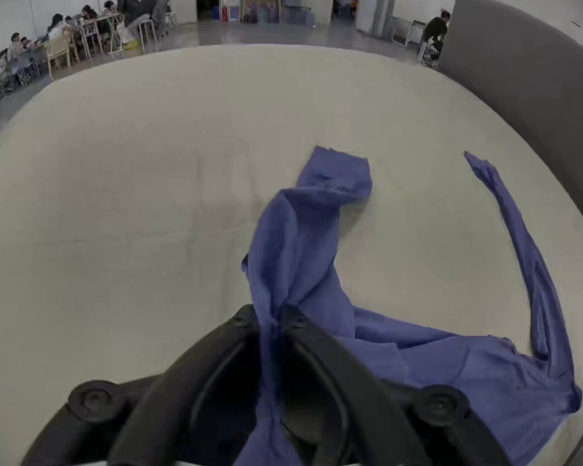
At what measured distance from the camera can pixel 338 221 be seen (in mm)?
258

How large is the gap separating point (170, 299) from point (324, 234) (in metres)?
0.161

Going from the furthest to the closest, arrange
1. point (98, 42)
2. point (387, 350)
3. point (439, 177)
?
point (98, 42) > point (439, 177) > point (387, 350)

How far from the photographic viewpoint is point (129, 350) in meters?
0.160

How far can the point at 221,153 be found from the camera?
309 mm

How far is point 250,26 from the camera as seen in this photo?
3802 millimetres

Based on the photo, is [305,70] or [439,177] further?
[305,70]

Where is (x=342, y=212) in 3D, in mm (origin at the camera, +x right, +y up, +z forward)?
(58, 22, 266)

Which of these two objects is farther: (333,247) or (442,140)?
(442,140)

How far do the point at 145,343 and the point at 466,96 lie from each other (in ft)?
3.976

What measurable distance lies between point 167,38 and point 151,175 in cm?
502.8

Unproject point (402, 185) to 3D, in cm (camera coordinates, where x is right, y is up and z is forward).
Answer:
(16.1, 6.5, 31.5)

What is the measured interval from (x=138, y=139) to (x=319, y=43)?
14.085 feet

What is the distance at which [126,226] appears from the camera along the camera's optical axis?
0.226 m

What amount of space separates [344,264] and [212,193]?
6.66 inches

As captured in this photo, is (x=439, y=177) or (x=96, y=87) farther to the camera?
(x=96, y=87)

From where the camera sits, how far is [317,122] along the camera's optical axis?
38.3 centimetres

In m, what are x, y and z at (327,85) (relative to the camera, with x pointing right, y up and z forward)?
(0.095, 0.358, 0.499)

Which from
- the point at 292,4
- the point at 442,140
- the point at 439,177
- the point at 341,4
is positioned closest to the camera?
the point at 439,177

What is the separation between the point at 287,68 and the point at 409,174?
46.7 cm

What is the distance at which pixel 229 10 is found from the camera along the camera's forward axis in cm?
390.3

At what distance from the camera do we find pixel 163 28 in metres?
2.987

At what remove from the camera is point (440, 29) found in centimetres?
275.3
